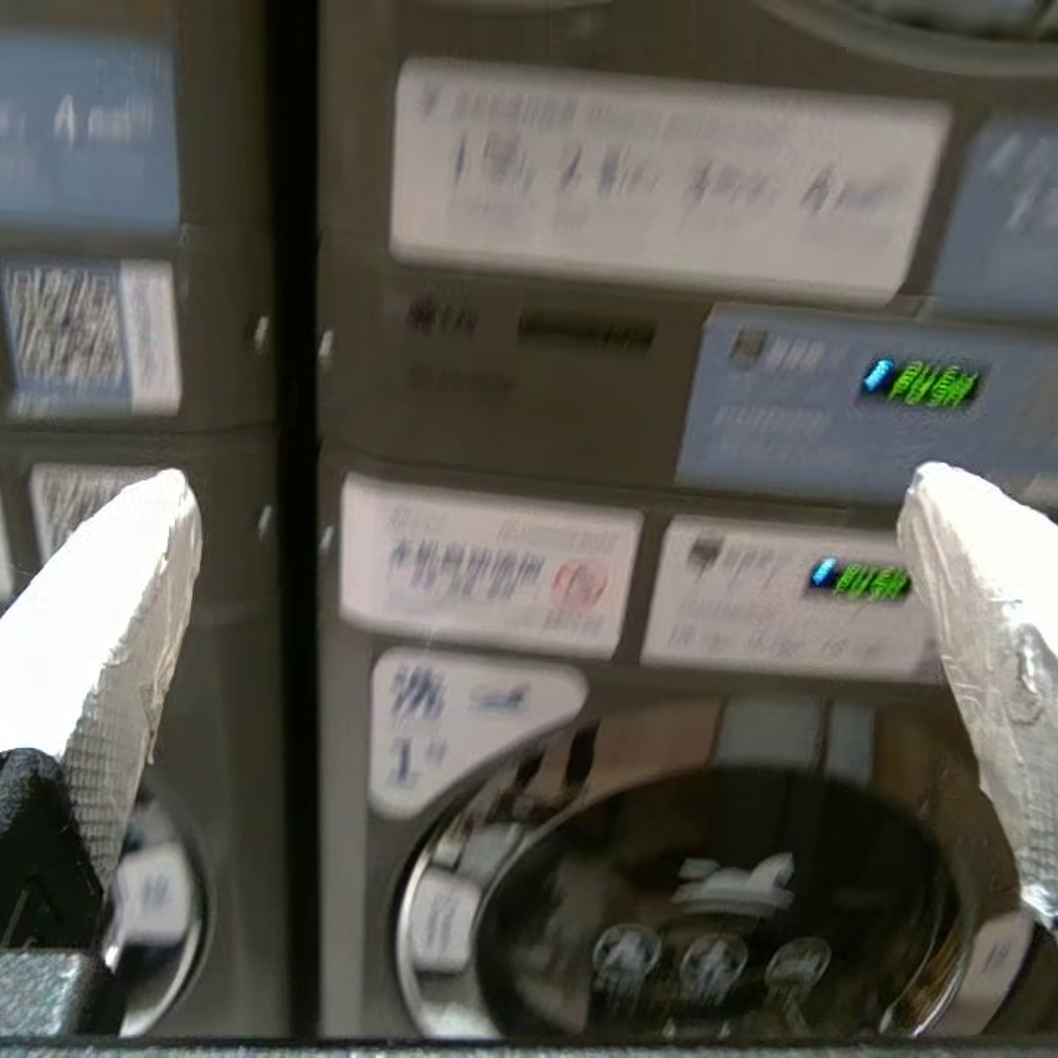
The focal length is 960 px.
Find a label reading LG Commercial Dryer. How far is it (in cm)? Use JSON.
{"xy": [570, 174], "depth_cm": 51.2}
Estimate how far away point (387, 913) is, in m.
0.787
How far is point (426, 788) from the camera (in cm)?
71.8
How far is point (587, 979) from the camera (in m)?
0.819
